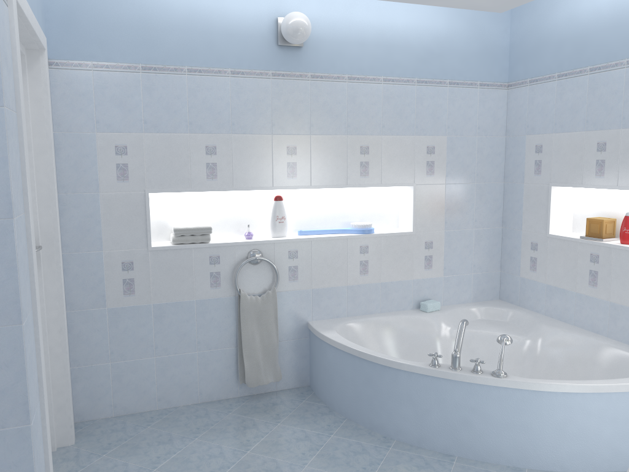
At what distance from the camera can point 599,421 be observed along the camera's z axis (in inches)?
102

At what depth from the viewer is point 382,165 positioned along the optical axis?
12.0ft

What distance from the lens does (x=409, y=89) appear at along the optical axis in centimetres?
366

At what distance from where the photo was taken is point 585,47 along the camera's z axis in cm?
327

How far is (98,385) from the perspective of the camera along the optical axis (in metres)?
3.20

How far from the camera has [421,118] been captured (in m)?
3.72

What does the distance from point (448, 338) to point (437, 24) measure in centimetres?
212

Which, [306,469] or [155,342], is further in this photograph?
[155,342]

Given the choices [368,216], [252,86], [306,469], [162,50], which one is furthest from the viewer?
[368,216]

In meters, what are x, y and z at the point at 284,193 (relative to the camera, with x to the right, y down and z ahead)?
(-0.20, -0.28, 3.65)

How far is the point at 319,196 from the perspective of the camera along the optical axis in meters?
3.73

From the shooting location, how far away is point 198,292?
3333 millimetres

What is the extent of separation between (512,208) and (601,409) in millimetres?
1700

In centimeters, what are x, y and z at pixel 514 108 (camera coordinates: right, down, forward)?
(142, -91, 388)

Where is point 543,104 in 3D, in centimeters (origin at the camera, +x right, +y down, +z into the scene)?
(152, -87, 361)

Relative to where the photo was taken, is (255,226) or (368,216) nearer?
(255,226)

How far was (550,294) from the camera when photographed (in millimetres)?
3648

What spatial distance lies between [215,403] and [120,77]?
2023 millimetres

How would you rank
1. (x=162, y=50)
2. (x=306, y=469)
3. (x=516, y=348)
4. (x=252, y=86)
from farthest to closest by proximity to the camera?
1. (x=516, y=348)
2. (x=252, y=86)
3. (x=162, y=50)
4. (x=306, y=469)

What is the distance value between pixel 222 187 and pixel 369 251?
1.09 m

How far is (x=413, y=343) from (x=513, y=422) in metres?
1.08

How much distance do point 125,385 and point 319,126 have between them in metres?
1.98

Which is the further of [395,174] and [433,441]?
[395,174]
